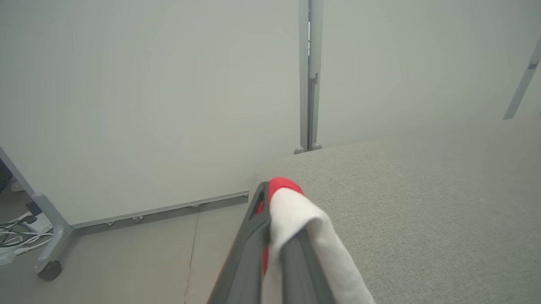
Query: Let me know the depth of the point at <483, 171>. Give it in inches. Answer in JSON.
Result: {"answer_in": 14.1}
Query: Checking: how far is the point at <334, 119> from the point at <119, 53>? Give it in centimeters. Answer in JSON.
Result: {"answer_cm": 71.7}
